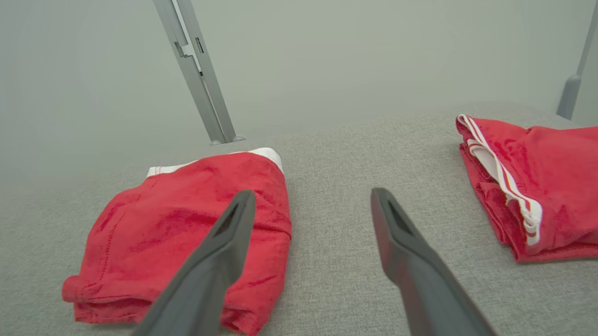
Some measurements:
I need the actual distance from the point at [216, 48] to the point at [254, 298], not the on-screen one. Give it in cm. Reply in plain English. Estimated: 65.9 centimetres.
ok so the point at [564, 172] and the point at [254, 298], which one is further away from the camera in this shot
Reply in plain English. That would be the point at [564, 172].
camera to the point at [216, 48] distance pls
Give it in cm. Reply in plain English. 69.9 centimetres or so.
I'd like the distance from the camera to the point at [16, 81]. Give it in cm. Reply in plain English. Roughly 71.4 centimetres.
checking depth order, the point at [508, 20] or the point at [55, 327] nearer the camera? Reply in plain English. The point at [55, 327] is nearer the lens.
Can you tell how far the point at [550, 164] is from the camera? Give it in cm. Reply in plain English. Maybe 24.4 centimetres.
